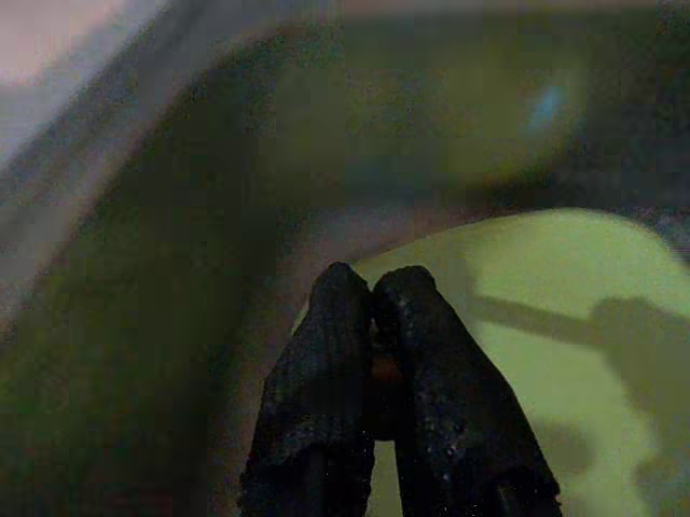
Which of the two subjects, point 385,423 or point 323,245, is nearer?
point 385,423

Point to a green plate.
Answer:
[560,324]

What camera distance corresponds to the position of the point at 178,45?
0.216m

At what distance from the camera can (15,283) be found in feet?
0.420

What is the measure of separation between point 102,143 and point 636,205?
13.56 inches

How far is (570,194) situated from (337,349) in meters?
0.310

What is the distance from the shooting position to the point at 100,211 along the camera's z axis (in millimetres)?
156

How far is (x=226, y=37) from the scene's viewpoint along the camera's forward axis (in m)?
0.222

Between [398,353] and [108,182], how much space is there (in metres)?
0.138

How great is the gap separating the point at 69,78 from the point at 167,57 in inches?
1.76

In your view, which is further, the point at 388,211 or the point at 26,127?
the point at 388,211

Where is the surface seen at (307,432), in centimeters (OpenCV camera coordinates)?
(-0.5, 2.4, 5.7)

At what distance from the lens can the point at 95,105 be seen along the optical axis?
182mm

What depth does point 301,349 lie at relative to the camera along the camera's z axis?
6.8cm

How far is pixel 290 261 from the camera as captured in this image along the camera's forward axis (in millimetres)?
290

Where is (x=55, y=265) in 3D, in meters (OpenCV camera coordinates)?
(-0.093, 0.004, 0.139)

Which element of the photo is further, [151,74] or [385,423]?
[151,74]

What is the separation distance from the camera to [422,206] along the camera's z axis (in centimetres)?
32.1
